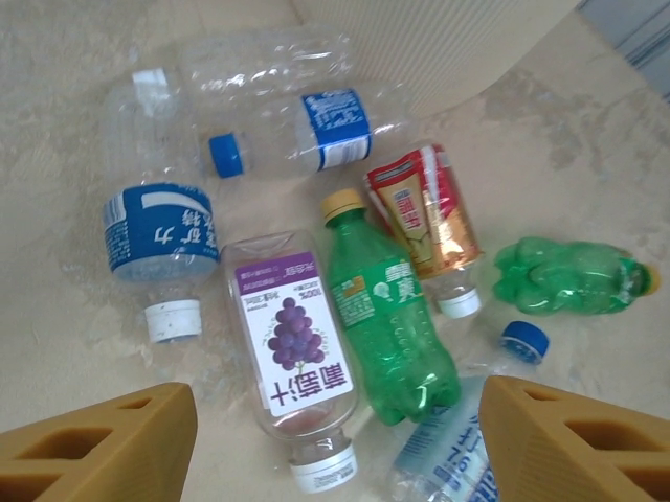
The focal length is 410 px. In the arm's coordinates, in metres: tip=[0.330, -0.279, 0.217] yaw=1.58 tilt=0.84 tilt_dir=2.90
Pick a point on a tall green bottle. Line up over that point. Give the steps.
Tall green bottle: pixel (389, 325)
Where the gripper would land: (262, 396)
Offset right in the image ≈ 0.075 m
Offset up in the image ≈ 0.042 m
Image right, in the arm's axes = (cos(yaw), sin(yaw)) = (cos(1.58), sin(1.58)) = (-0.009, 1.000)
Image up, in the arm's axes = (-sin(yaw), cos(yaw)) = (-1.000, -0.009)
Move = offset right × image right + offset up × image up = 0.075 × (-0.009, 1.000) + 0.042 × (-1.000, -0.009) = (-0.043, 0.075) m
New position = tip + move = (0.330, -0.279) + (-0.043, 0.075) = (0.287, -0.204) m
Length of the move = √((-0.043)² + 0.075²) = 0.086 m
Lined up before the move (within 0.02 m)? 0.086 ≥ 0.02, so no
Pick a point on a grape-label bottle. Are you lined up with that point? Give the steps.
Grape-label bottle: pixel (291, 357)
Where the gripper would land: (262, 396)
Offset right in the image ≈ 0.017 m
Offset up in the image ≈ 0.024 m
Image right, in the arm's axes = (cos(yaw), sin(yaw)) = (cos(1.58), sin(1.58)) = (-0.009, 1.000)
Image up, in the arm's axes = (-sin(yaw), cos(yaw)) = (-1.000, -0.009)
Move = offset right × image right + offset up × image up = 0.017 × (-0.009, 1.000) + 0.024 × (-1.000, -0.009) = (-0.024, 0.017) m
New position = tip + move = (0.330, -0.279) + (-0.024, 0.017) = (0.306, -0.262) m
Length of the move = √((-0.024)² + 0.017²) = 0.029 m
Lined up (within 0.02 m)? 0.029 ≥ 0.02, so no
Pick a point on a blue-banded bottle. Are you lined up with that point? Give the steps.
Blue-banded bottle: pixel (158, 224)
Where the gripper would land: (262, 396)
Offset right in the image ≈ -0.066 m
Offset up in the image ≈ 0.092 m
Image right, in the arm's axes = (cos(yaw), sin(yaw)) = (cos(1.58), sin(1.58)) = (-0.009, 1.000)
Image up, in the arm's axes = (-sin(yaw), cos(yaw)) = (-1.000, -0.009)
Move = offset right × image right + offset up × image up = -0.066 × (-0.009, 1.000) + 0.092 × (-1.000, -0.009) = (-0.091, -0.067) m
New position = tip + move = (0.330, -0.279) + (-0.091, -0.067) = (0.239, -0.346) m
Length of the move = √((-0.091)² + (-0.067)²) = 0.113 m
Lined up (within 0.02 m)? 0.113 ≥ 0.02, so no
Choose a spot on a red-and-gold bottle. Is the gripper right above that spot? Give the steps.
Red-and-gold bottle: pixel (424, 214)
Where the gripper would land: (262, 396)
Offset right in the image ≈ 0.104 m
Offset up in the image ≈ 0.121 m
Image right, in the arm's axes = (cos(yaw), sin(yaw)) = (cos(1.58), sin(1.58)) = (-0.009, 1.000)
Image up, in the arm's axes = (-sin(yaw), cos(yaw)) = (-1.000, -0.009)
Move = offset right × image right + offset up × image up = 0.104 × (-0.009, 1.000) + 0.121 × (-1.000, -0.009) = (-0.122, 0.103) m
New position = tip + move = (0.330, -0.279) + (-0.122, 0.103) = (0.208, -0.176) m
Length of the move = √((-0.122)² + 0.103²) = 0.160 m
Lined up (within 0.02 m)? 0.160 ≥ 0.02, so no
